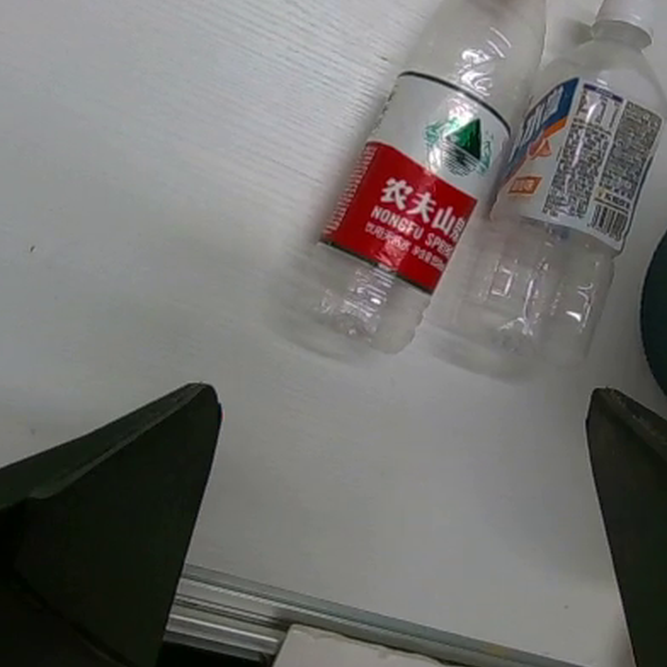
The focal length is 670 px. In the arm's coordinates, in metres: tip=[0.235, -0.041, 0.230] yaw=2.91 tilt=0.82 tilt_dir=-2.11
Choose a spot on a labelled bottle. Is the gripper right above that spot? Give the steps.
Labelled bottle: at (438, 148)
Where the gripper would land: (290, 311)
Offset right in the picture ≈ 0.060 m
Offset up in the picture ≈ 0.079 m
Picture right, in the arm's axes = (cos(yaw), sin(yaw)) = (cos(2.91), sin(2.91)) = (-0.973, 0.230)
Picture up, in the arm's axes = (-sin(yaw), cos(yaw)) = (-0.230, -0.973)
Move = offset right × picture right + offset up × picture up = 0.060 × (-0.973, 0.230) + 0.079 × (-0.230, -0.973) = (-0.077, -0.063) m
Target = tip + move = (0.235, -0.041) + (-0.077, -0.063) = (0.158, -0.104) m
Distance to move = √((-0.077)² + (-0.063)²) = 0.099 m
Lined up (within 0.02 m)? 0.099 ≥ 0.02, so no
